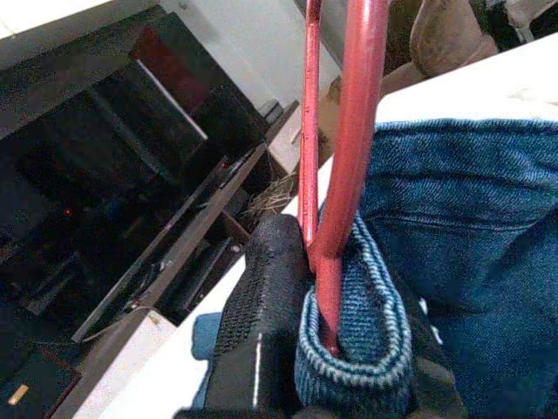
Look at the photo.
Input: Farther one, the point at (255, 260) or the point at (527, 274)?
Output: The point at (527, 274).
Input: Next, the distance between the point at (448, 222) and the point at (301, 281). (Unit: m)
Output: Approx. 0.049 meters.
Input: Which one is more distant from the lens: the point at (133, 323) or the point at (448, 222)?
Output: The point at (133, 323).
